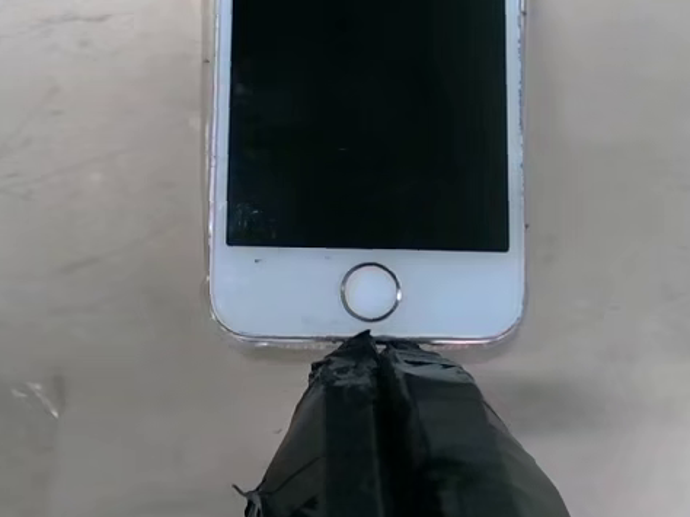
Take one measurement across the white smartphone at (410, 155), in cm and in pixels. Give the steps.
Physical size: about 5.9 cm
Edge pixels: (208, 155), (521, 155)
Size in pixels = 521 - 208 = 313 px
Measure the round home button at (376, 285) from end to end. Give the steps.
Physical size: about 1.1 cm
Edge pixels: (349, 313), (391, 270)
Size in pixels = sqrt((391 - 349)^2 + (313 - 270)^2) = 60 px
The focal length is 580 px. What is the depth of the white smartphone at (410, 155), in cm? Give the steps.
Distance from the camera = focal length * physical size / size in pixels = 580 * 5.9 / 313 = 10.9 cm
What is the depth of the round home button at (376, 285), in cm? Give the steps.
Distance from the camera = focal length * physical size / size in pixels = 580 * 1.1 / 60 = 10.6 cm
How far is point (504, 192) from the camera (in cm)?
11.0
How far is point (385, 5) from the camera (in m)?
0.104
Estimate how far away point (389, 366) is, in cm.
8.4
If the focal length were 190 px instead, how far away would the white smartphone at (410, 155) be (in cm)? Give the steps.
Distance from the camera = focal length * physical size / size in pixels = 190 * 5.9 / 313 = 3.6 cm
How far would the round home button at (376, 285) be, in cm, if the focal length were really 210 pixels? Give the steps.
Distance from the camera = focal length * physical size / size in pixels = 210 * 1.1 / 60 = 3.9 cm
